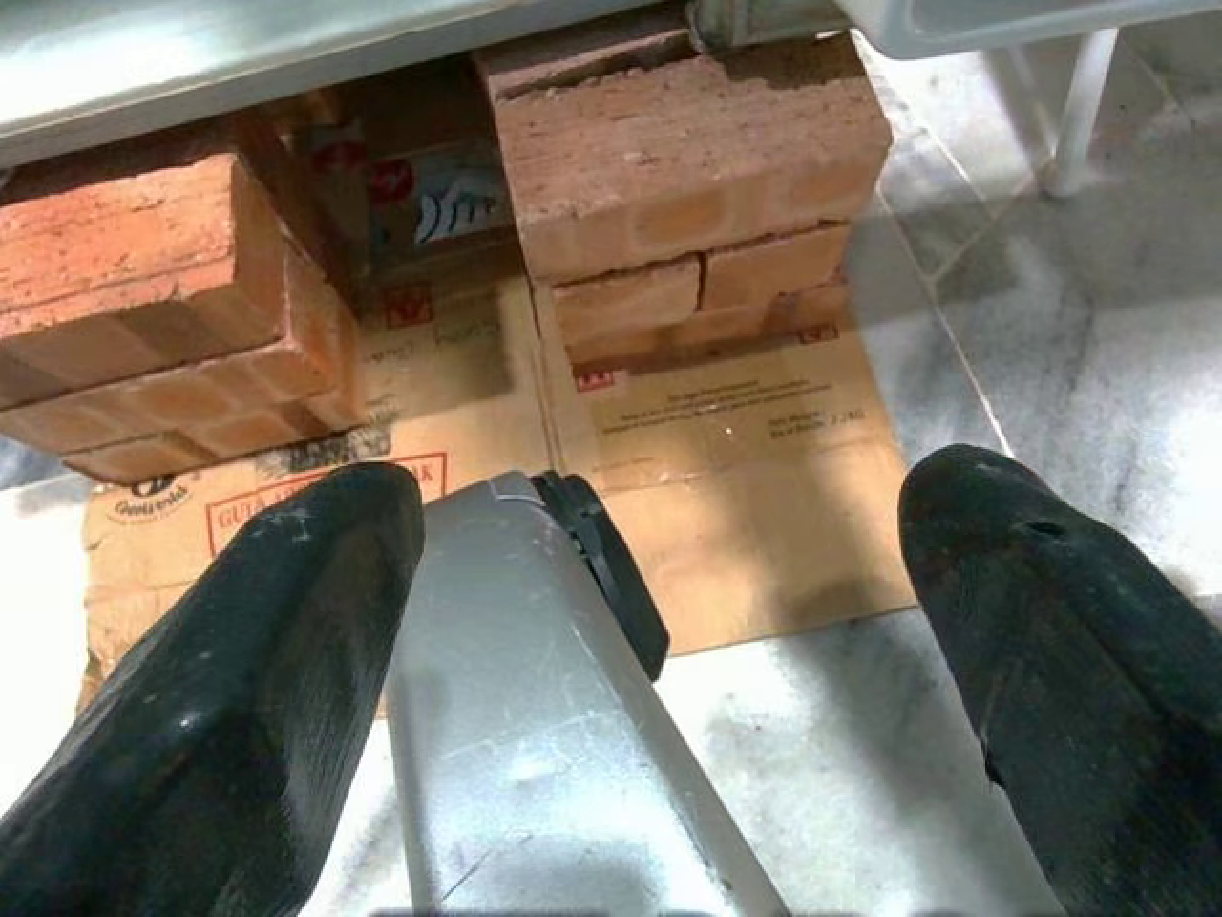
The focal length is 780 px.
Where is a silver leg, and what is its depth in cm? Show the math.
Pixel: (545, 744)
Edges: (402, 831), (649, 686)
Apparent size = √((649 − 402)² + (831 − 686)²) = 286 px
Real size ≈ 5.3 cm
Distance from the camera = focal length × real size ÷ apparent size = 780 × 5.3 ÷ 286 = 14.5 cm
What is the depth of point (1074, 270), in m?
0.607
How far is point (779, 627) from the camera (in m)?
0.525
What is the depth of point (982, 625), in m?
0.080
